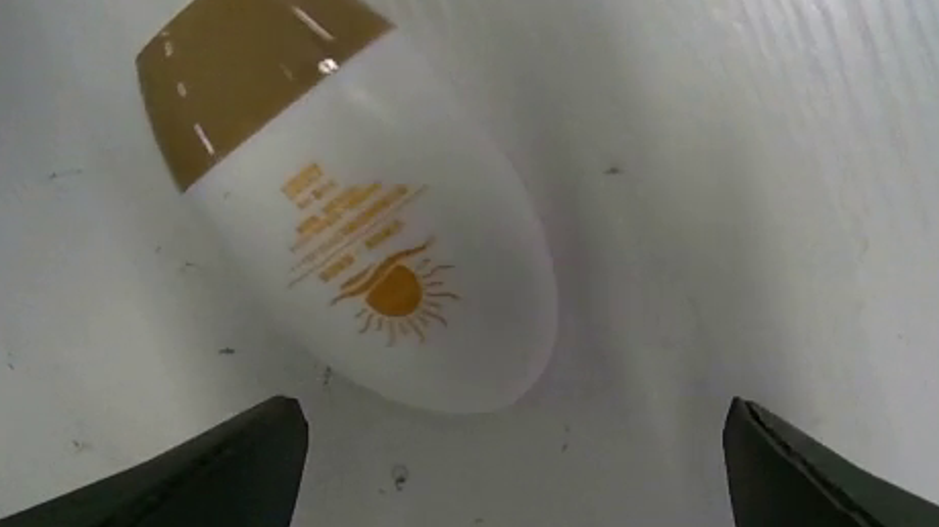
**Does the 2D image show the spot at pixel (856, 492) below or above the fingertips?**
Below

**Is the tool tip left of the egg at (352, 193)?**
No

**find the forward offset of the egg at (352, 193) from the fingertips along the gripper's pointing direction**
0.032 metres

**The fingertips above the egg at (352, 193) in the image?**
No

